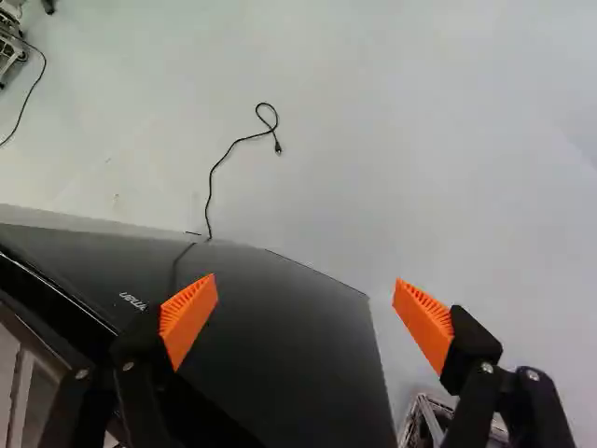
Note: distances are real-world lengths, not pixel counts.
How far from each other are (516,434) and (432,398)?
2.648ft

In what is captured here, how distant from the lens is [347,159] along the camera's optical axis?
0.953 m

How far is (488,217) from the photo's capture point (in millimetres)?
815

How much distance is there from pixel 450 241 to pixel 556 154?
19.67 inches

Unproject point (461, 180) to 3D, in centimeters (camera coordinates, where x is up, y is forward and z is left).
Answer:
(20.7, 84.8, -58.3)

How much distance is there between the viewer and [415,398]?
78.7cm

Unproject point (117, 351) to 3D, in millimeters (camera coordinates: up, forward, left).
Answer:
(-54, 102, 89)

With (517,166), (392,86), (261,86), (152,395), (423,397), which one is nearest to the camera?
(152,395)

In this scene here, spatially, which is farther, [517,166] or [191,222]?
[191,222]

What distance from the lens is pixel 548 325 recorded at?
28.79 inches

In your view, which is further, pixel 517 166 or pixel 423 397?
pixel 517 166

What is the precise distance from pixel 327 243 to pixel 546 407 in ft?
2.785

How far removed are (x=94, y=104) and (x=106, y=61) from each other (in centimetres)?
30.6

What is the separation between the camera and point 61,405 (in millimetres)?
83

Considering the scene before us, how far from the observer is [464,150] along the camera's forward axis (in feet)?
2.815

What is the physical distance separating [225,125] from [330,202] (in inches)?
26.51

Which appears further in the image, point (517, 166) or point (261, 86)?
point (261, 86)

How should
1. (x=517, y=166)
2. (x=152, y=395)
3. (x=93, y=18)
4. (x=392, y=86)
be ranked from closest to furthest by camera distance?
1. (x=152, y=395)
2. (x=517, y=166)
3. (x=392, y=86)
4. (x=93, y=18)

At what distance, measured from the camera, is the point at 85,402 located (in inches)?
3.40

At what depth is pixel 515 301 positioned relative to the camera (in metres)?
0.764

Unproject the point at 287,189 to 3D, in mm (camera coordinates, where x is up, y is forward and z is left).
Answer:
(204, 998, 92)

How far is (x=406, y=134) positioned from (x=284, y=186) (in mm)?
548

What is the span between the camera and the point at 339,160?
3.151 ft
